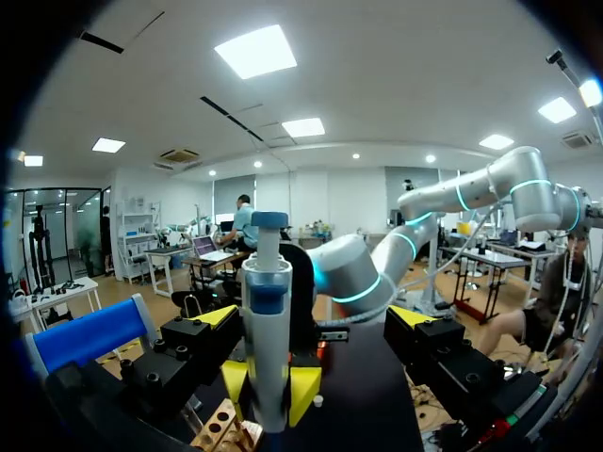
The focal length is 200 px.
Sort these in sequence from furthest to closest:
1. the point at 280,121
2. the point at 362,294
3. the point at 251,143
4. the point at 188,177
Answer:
the point at 188,177 > the point at 251,143 > the point at 280,121 > the point at 362,294

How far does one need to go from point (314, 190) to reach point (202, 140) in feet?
10.47

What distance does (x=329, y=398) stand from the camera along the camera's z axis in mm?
340

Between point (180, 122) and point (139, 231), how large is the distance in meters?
2.81

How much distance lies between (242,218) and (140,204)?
10.239 ft

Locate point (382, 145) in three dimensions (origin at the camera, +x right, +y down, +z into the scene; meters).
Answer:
(1.369, -1.739, 3.425)

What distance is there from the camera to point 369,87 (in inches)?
68.74

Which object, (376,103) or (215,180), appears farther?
(215,180)

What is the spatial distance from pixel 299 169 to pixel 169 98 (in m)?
4.13

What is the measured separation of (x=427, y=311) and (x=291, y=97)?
2.98 m

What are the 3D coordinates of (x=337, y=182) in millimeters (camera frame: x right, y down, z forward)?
(716, -1433, 5239)

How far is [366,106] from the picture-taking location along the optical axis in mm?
2222

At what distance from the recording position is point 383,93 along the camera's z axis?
6.044ft

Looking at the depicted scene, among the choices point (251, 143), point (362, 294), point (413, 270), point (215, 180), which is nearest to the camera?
point (362, 294)

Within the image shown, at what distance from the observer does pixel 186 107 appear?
5.732 feet

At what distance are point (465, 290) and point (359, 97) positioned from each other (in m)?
3.23

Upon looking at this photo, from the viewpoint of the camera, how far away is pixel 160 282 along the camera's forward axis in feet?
9.38

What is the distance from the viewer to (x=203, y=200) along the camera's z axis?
5716mm

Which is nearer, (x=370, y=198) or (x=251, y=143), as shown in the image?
(x=251, y=143)

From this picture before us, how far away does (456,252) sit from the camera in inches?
79.62

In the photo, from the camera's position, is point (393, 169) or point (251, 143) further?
point (393, 169)

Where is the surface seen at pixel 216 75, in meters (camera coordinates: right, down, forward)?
(-0.944, -1.589, 1.341)

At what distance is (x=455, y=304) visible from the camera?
1984 mm
